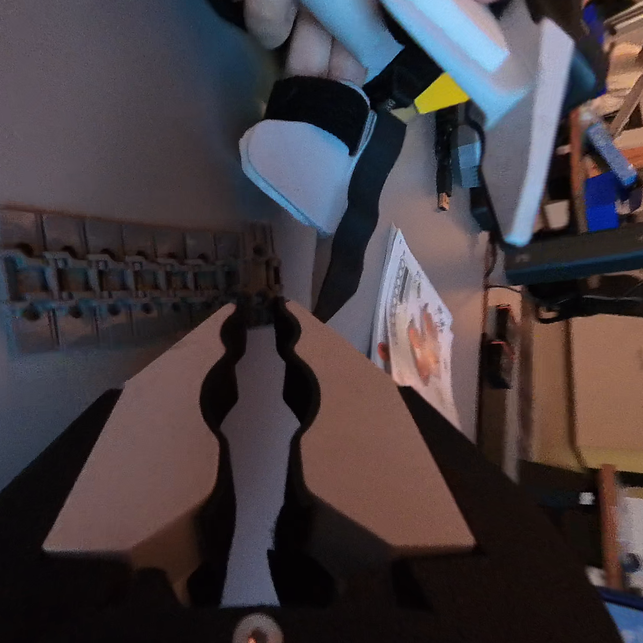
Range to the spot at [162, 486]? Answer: Approximately 6.9 centimetres.
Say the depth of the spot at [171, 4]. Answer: Approximately 16.1 centimetres.
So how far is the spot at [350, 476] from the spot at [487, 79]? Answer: Approximately 11.1 centimetres.
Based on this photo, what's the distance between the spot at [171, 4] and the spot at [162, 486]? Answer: Approximately 17.6 centimetres.
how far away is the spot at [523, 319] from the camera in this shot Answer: Approximately 472.7 centimetres.
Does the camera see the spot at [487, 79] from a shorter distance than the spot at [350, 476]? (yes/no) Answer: No.
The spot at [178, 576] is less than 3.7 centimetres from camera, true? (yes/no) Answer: No.
